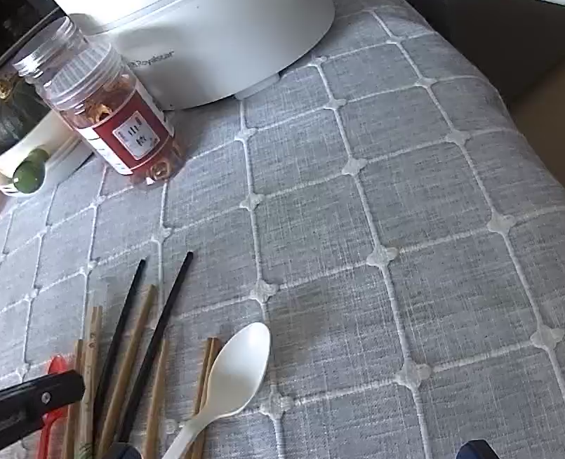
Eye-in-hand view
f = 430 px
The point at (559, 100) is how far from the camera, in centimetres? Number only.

62.9

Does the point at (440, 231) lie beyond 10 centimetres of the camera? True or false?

true

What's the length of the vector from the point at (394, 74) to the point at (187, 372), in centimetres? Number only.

26.5

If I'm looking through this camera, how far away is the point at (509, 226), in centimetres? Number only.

21.7

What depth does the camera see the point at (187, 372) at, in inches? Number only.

9.4

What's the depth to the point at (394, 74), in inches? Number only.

12.6

